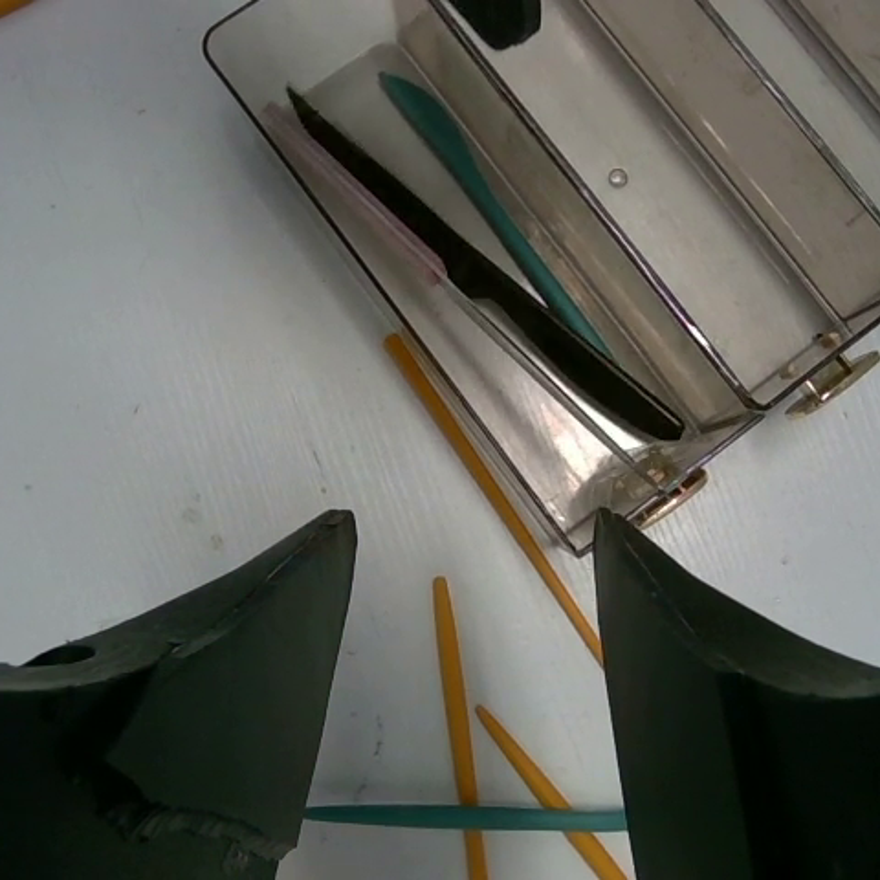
1. How should I move, left or right, to get my gripper in line with the orange stick at (x=395, y=343)?
left
2. Is the teal spoon at (x=422, y=110) rightward of where the gripper currently is?
no
3. From the wrist camera, does the long thin orange utensil at (x=589, y=847) show up left or right of the gripper?
right
4. What's the distance to the long thin orange utensil at (x=589, y=847) from the camera position?
approx. 0.282 m
